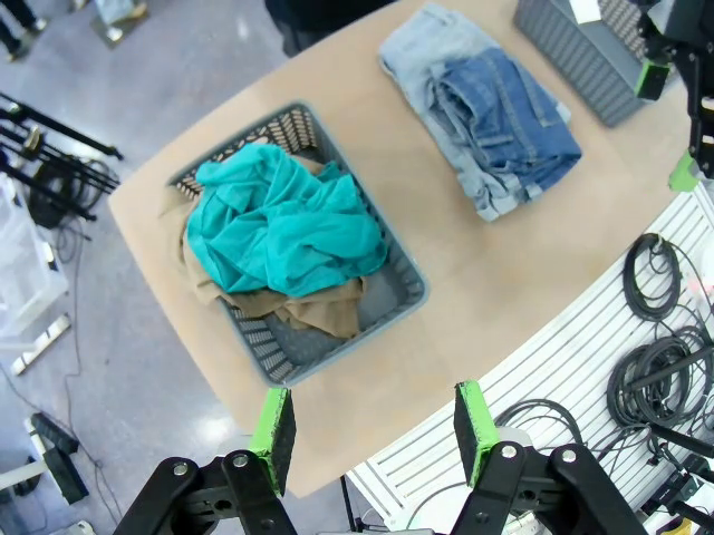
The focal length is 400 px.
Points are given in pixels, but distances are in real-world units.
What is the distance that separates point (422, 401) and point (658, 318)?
22.23 inches

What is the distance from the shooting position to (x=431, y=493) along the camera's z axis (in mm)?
685

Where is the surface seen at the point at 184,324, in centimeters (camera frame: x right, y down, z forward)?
(-26.7, 8.8, 59.2)

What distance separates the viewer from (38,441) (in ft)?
4.577

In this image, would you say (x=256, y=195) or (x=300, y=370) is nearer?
(x=256, y=195)

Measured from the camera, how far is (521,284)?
579 millimetres

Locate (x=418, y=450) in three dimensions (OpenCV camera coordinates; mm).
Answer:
(116, 338, 697)

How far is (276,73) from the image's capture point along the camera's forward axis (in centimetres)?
62.6

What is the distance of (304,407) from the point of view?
0.573m

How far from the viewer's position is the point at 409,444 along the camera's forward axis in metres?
0.699

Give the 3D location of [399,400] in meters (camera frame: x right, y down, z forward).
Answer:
(0.064, 0.192, 0.568)

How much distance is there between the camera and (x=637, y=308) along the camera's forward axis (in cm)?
69.5

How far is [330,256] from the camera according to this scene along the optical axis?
17.33 inches

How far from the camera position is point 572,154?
0.538 metres

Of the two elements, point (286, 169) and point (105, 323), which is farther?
point (105, 323)

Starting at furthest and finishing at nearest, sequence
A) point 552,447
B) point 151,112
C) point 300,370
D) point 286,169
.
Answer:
1. point 151,112
2. point 552,447
3. point 300,370
4. point 286,169

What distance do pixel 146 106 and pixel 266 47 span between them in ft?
1.989

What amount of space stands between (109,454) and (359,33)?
184.4 centimetres

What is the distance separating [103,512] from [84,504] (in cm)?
12.4

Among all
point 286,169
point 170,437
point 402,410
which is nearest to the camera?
point 286,169

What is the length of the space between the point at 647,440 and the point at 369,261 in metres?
0.723

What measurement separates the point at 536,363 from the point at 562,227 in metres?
0.272

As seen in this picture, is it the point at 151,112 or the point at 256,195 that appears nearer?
the point at 256,195
